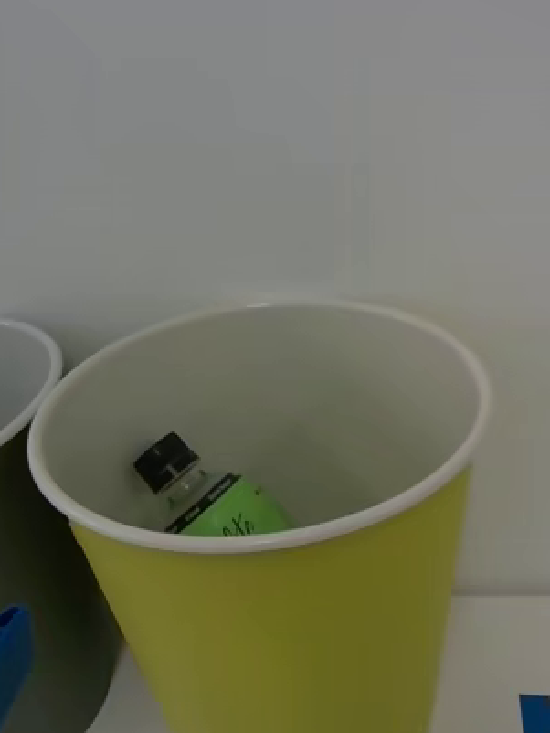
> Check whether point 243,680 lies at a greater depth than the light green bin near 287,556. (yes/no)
Yes.
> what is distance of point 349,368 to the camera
The range from the camera to point 349,368 is 40 centimetres.
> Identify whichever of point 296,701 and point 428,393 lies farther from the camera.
Between point 428,393 and point 296,701, the one that lies farther from the camera is point 428,393.
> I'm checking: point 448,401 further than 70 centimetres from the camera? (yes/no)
No.
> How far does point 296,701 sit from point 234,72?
From point 234,72 to point 296,701 it is 30 centimetres.
